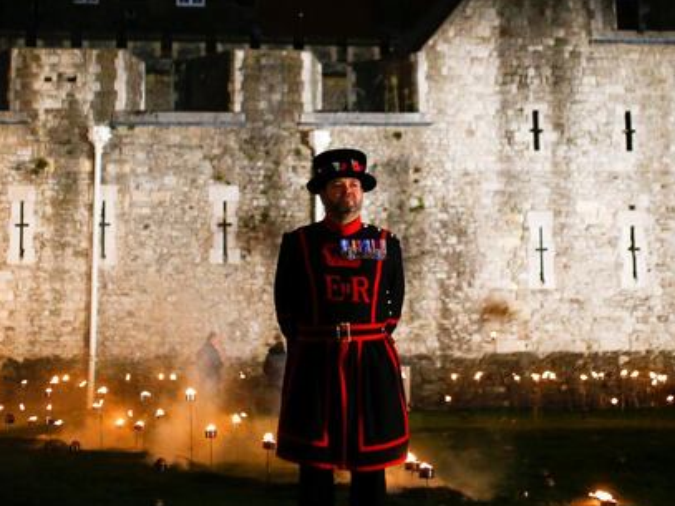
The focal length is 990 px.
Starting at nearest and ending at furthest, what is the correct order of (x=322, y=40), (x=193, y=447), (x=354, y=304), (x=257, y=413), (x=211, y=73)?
(x=354, y=304), (x=193, y=447), (x=257, y=413), (x=211, y=73), (x=322, y=40)

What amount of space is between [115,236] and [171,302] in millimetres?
1595

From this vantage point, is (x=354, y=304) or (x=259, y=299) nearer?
(x=354, y=304)

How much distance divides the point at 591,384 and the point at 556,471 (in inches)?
331

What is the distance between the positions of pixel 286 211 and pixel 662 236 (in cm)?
718

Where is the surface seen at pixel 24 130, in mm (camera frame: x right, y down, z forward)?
(-5787, -2271, 18278)

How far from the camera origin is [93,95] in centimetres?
1845

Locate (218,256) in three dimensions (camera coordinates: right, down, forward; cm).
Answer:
(-218, 6, 1813)

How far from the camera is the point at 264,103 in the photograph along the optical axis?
18.5 m

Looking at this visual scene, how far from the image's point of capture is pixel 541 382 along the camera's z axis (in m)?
18.2

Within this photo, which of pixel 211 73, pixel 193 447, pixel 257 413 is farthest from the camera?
pixel 211 73

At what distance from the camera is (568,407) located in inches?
706

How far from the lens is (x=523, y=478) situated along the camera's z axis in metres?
9.73

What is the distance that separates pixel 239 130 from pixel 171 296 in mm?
3315

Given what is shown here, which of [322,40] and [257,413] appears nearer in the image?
[257,413]

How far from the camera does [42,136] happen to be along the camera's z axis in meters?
18.3

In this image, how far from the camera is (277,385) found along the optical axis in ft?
51.7

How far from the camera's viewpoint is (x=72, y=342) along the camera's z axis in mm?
17828

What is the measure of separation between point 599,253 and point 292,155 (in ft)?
19.9

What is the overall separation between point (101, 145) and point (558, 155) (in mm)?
8550

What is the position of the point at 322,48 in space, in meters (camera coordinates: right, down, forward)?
(-0.61, -8.29, 39.81)

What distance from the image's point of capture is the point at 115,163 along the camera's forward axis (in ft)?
59.9
